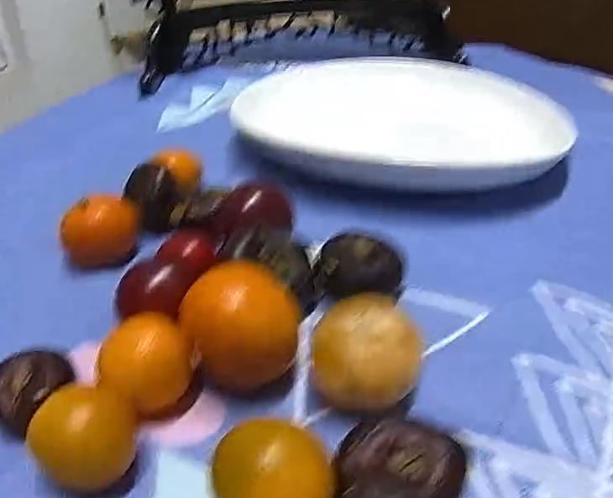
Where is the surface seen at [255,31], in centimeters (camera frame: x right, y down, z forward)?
(-5.8, -28.6, 62.9)

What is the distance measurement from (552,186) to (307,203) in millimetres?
171

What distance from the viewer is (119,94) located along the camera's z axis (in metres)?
0.611

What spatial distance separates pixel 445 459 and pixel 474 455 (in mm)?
28

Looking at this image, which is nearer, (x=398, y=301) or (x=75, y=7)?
(x=398, y=301)

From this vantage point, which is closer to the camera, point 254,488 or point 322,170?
point 254,488

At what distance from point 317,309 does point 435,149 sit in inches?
7.59

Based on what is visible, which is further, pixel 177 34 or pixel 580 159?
pixel 177 34

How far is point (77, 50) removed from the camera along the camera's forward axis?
1.418 meters

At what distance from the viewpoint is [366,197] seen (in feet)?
1.040

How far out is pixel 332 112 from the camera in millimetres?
439

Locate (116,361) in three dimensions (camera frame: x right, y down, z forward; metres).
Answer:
(-0.067, 0.038, 0.172)

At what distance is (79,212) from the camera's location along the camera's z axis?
26.1 cm

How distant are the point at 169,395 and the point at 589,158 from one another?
36.8 centimetres

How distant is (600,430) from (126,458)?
0.567 feet

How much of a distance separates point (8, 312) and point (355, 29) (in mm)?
546

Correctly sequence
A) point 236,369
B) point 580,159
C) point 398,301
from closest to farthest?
1. point 236,369
2. point 398,301
3. point 580,159

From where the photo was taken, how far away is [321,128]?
0.406 metres

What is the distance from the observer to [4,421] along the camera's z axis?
16.7 centimetres

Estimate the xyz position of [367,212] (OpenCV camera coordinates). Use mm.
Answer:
(35, -22, 303)

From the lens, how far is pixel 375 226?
29.0cm

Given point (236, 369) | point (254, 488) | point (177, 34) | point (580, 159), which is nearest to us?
point (254, 488)

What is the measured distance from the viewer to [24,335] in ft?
0.743
